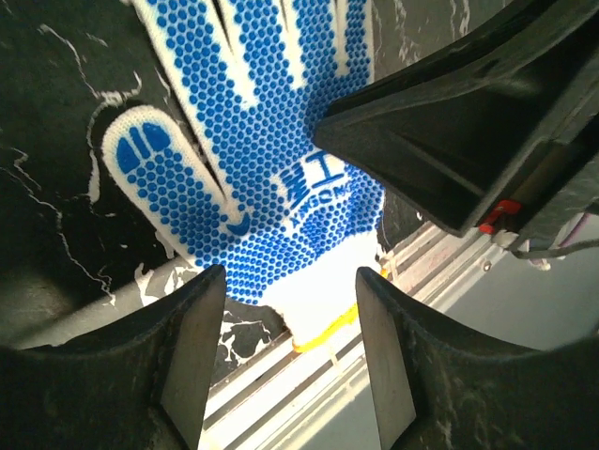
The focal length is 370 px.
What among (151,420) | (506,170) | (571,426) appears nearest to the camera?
(571,426)

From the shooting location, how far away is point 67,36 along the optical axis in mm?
120

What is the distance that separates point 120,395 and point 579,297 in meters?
0.663

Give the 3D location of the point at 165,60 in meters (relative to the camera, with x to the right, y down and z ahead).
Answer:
(-0.050, -0.061, 0.135)

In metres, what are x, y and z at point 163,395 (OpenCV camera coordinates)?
(-0.030, 0.038, 0.080)

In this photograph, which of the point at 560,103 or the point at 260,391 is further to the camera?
the point at 260,391

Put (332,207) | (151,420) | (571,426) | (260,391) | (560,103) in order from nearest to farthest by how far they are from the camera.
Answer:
(571,426) → (151,420) → (560,103) → (332,207) → (260,391)

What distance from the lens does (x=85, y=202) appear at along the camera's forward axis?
136mm

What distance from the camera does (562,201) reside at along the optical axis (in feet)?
0.400

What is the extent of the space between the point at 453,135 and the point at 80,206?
144 millimetres

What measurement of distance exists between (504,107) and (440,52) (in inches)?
1.58

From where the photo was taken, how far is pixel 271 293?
0.629 feet

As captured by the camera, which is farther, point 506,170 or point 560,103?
point 506,170

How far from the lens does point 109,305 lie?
15.2cm

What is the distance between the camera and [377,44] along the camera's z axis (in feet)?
0.649

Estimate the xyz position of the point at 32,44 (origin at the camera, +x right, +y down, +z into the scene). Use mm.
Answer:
(-85, -58, 115)

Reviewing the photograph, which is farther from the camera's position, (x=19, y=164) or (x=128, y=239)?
(x=128, y=239)

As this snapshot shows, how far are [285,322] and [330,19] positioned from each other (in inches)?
6.14

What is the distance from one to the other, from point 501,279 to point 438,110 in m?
0.295

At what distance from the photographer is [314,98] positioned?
175 millimetres

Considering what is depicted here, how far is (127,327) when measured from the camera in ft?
0.272

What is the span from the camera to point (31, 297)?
0.134 m

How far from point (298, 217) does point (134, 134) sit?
0.084 meters
